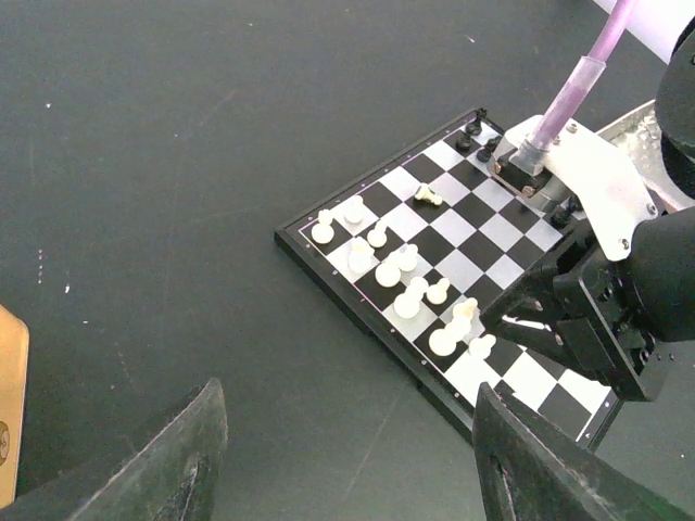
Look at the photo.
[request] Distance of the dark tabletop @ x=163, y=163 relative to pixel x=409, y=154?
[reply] about 9.1 inches
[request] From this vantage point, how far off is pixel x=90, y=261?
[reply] about 12.7 inches
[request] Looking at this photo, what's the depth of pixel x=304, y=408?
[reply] about 11.5 inches
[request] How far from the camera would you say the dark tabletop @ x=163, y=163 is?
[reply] about 15.1 inches
